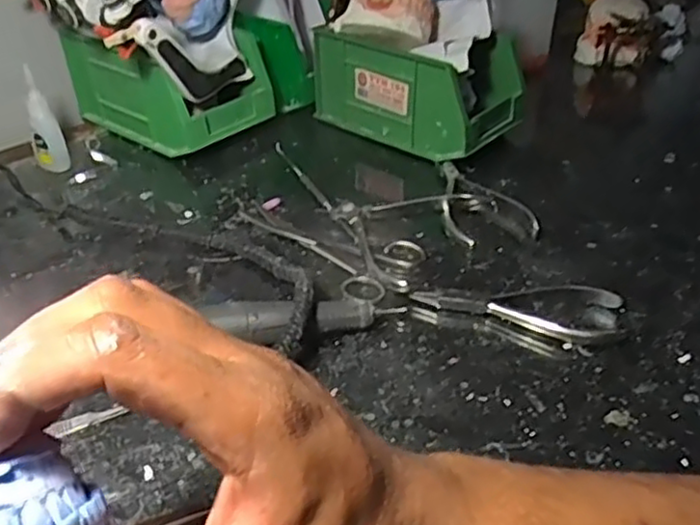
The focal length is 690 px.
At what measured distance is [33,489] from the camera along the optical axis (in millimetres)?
175

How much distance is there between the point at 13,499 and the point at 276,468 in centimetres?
6.5

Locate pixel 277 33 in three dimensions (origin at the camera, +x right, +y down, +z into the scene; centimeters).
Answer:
(-6.6, -20.9, 62.9)

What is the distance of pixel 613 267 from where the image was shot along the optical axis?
1.540 ft

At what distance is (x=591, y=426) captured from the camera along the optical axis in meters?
0.355

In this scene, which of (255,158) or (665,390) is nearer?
(665,390)

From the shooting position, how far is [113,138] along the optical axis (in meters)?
0.641

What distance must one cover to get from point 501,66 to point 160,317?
1.630ft

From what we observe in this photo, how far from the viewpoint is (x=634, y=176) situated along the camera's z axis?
0.581 metres

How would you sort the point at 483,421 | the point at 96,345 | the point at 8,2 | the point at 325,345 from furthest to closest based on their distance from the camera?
the point at 8,2, the point at 325,345, the point at 483,421, the point at 96,345

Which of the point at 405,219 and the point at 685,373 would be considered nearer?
the point at 685,373

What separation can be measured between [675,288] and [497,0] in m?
0.407

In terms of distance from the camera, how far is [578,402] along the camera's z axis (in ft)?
1.201

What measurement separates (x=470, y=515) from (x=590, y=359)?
197mm

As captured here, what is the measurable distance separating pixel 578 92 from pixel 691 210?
335 mm

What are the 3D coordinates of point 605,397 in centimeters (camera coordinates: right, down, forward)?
(13.6, 7.2, 36.8)

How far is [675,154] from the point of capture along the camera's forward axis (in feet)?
1.952

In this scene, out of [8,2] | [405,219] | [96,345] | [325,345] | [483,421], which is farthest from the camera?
[8,2]

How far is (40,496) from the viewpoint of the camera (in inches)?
6.91

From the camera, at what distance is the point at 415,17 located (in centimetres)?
57.4

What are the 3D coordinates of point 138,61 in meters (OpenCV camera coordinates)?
(-0.174, -0.165, 0.567)

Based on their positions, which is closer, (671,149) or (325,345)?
(325,345)

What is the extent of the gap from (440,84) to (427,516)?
1.341ft
